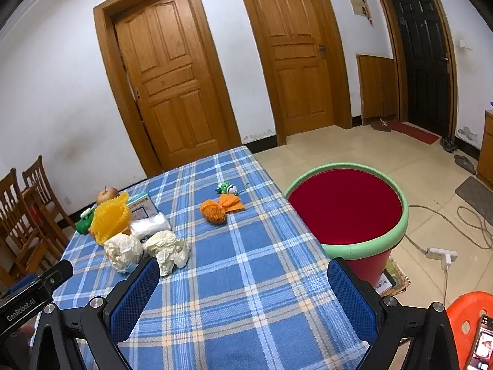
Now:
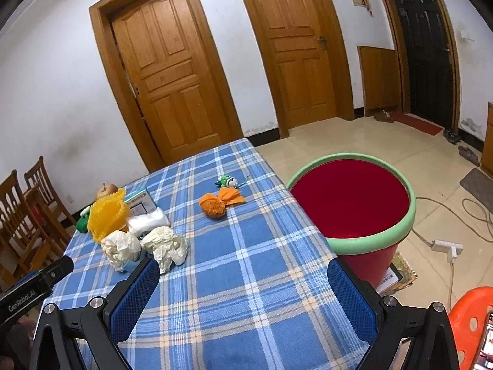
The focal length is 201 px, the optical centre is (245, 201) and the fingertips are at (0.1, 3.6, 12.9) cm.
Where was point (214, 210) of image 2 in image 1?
[215, 216]
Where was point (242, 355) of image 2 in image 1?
[242, 354]
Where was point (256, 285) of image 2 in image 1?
[255, 287]
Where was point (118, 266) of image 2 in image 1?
[121, 268]
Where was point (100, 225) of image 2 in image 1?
[103, 228]
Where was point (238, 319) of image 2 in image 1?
[238, 319]
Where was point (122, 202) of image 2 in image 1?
[125, 206]
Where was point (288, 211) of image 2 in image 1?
[285, 218]
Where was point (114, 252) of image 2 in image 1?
[117, 254]
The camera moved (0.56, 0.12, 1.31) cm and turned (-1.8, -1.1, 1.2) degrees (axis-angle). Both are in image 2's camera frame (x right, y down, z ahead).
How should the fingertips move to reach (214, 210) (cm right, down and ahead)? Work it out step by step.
Match in image 1: (215, 216)
Lens distortion: small
Without the rotation = (215, 216) rotated by (1.8, 1.1, -1.2) degrees = (219, 210)
Shift in x = 219 - 214 = 5 px, too small to triangulate
Depth ≈ 28.3 cm
Right of the camera = (x - centre x) · depth / focal length = (214 - 245) · 28.3 / 201 = -4.4 cm
Down from the camera = (y - centre y) · depth / focal length = (210 - 201) · 28.3 / 201 = 1.3 cm
From the fingertips = (right, down, depth) - fingertips = (-4.4, 1.3, 28.3) - (0.1, 3.6, 12.9) = (-4.5, -2.3, 15.4) cm
Would closing now pinch that exact spot? no
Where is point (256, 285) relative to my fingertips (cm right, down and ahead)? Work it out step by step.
Match in image 1: (255, 287)
Lens distortion: small
Without the rotation = (255, 287) rotated by (1.8, 1.1, -1.2) degrees = (260, 279)
Shift in y = 279 - 285 = -6 px, too small to triangulate
Depth ≈ 19.2 cm
Right of the camera ≈ 1.1 cm
Down from the camera ≈ 8.6 cm
From the fingertips = (right, down, depth) - fingertips = (1.1, 8.6, 19.2) - (0.1, 3.6, 12.9) = (1.0, 5.0, 6.3) cm
Would closing now pinch that exact spot? no
